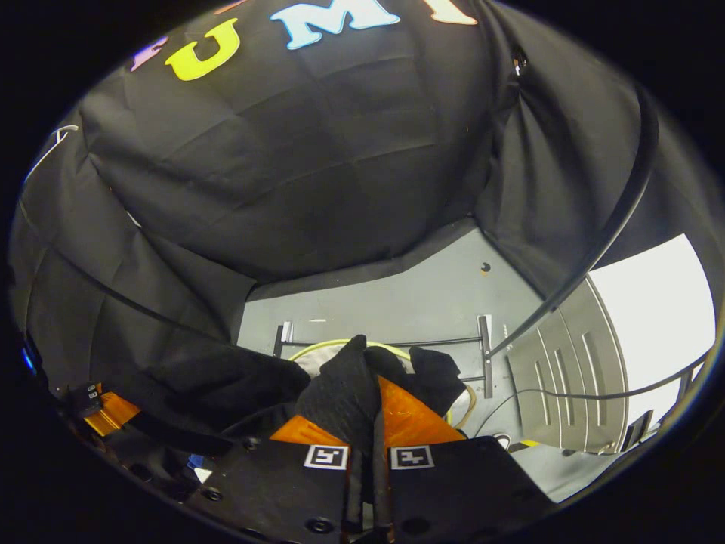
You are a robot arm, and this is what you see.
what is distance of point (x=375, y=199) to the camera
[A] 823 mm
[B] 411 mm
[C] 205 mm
A
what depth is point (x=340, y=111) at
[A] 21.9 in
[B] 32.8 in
A
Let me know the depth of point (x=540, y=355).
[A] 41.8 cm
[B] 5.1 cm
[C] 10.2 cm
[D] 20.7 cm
A
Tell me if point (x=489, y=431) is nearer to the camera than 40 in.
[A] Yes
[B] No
A
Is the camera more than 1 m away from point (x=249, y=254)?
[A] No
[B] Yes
A
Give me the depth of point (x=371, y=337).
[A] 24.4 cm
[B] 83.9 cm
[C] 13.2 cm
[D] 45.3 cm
B
